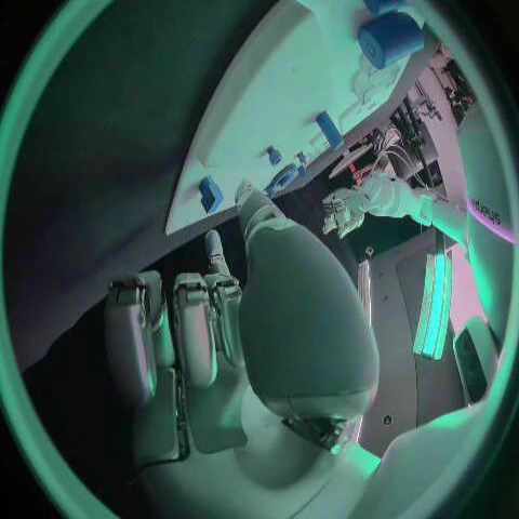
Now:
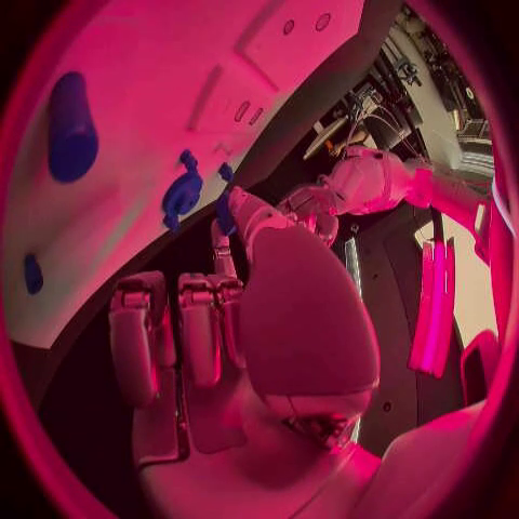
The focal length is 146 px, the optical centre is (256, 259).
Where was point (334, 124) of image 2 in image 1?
[359, 150]
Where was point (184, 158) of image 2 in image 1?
[300, 155]
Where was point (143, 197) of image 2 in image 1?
[277, 165]
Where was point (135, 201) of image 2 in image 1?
[275, 165]
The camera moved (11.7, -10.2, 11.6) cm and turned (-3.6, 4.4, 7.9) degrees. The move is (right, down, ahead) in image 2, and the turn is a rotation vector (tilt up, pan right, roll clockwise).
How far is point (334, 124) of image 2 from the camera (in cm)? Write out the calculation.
In image 1: (359, 150)
Lens distortion: too large to triangulate
Depth ≈ 104.8 cm
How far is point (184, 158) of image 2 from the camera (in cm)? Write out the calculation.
In image 1: (300, 155)
Lens distortion: too large to triangulate
Depth ≈ 12.8 cm
